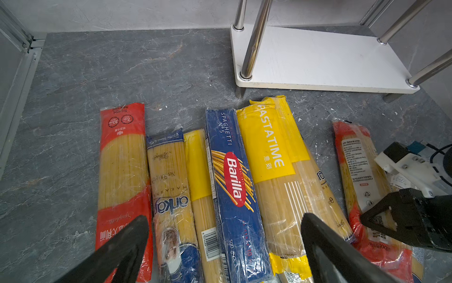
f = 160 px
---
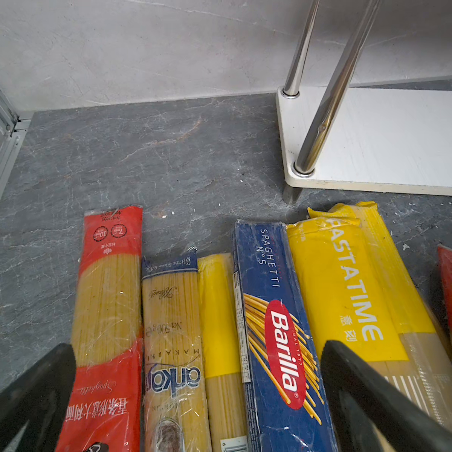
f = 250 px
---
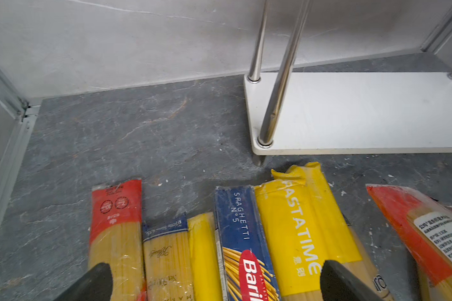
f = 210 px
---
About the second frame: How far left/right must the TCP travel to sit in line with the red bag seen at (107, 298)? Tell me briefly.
About 4 inches to the left.
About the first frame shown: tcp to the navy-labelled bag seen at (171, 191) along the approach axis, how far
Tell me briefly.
Looks like 5 inches.
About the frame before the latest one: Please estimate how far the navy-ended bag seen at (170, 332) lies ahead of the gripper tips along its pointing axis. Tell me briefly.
5 inches more.
